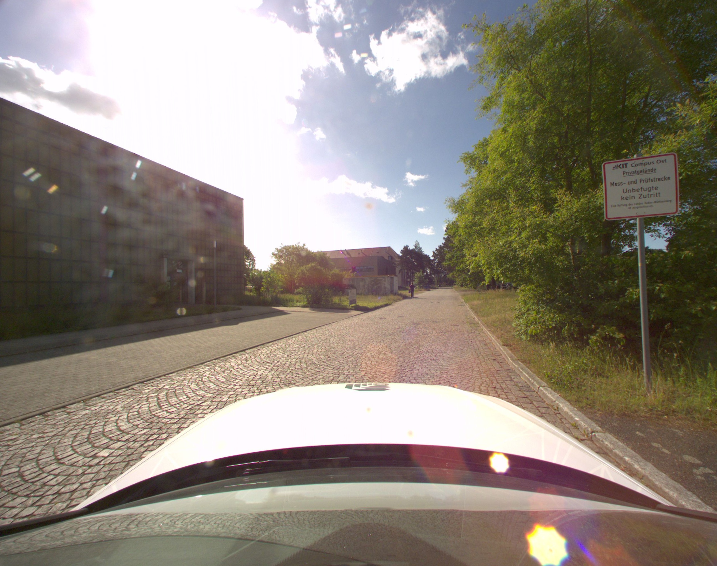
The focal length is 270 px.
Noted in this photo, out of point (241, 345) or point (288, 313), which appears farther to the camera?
point (288, 313)

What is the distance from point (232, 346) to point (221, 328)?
3.14m

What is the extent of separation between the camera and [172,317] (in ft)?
40.5

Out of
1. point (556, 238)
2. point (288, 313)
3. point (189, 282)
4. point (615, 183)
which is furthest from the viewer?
point (189, 282)

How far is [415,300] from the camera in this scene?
25.8 meters

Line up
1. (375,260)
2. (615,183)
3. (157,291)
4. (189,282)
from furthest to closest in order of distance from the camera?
(375,260) → (189,282) → (157,291) → (615,183)

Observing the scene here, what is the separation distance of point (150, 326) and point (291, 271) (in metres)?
23.9

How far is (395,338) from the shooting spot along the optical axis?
7552mm

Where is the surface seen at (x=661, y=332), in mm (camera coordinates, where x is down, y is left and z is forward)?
(907, -5403, 4858)

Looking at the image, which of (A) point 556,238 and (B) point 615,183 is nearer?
(B) point 615,183

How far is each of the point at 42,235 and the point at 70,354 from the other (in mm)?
13131

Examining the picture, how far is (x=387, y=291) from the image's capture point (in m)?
31.6

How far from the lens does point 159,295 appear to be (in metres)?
15.7

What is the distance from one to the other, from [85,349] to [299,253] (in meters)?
28.9

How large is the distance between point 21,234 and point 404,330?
61.5ft

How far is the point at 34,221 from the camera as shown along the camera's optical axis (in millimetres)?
13392

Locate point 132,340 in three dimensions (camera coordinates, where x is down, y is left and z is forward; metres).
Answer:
(1.59, 6.34, 7.38)

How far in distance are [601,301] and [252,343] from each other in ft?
25.8

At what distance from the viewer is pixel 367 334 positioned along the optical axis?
8218mm

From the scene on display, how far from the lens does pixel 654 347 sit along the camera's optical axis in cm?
434

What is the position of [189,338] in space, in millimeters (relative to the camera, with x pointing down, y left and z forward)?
(1610, 4977, 7692)

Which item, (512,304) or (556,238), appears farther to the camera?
(556,238)

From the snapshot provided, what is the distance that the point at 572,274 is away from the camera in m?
6.82
